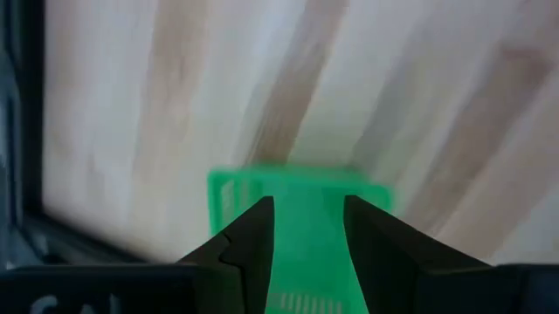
<question>does pixel (287, 197) exceed 12 centimetres in distance from the camera</question>
<answer>yes</answer>
<question>Checking: how far is pixel (189, 27) from my camera right now?</question>
<answer>21.6 centimetres</answer>
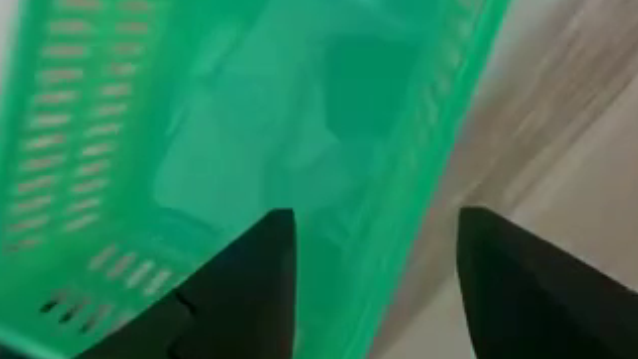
<question>does pixel (628, 65) exceed 40 centimetres in distance from the camera</question>
<answer>no</answer>
<question>Checking: how far is pixel (51, 238) from my camera right now?</question>
<answer>21.2 centimetres</answer>
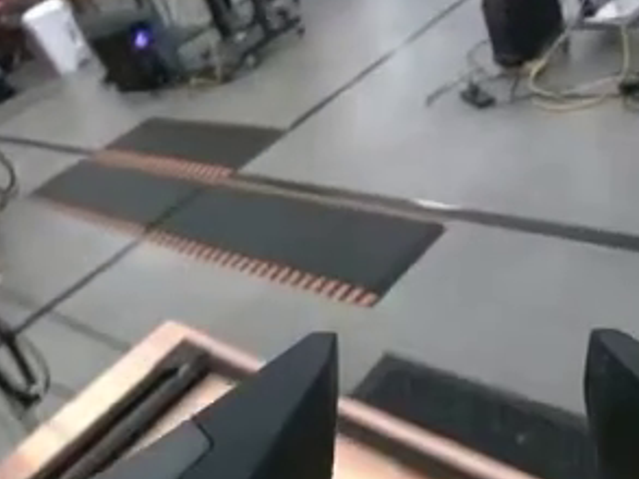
<question>does pixel (415, 349) exceed 100 centimetres in distance from the camera</question>
<answer>yes</answer>
<question>Checking: how far is pixel (358, 197) from my camera right now?</question>
<answer>326.9 centimetres</answer>
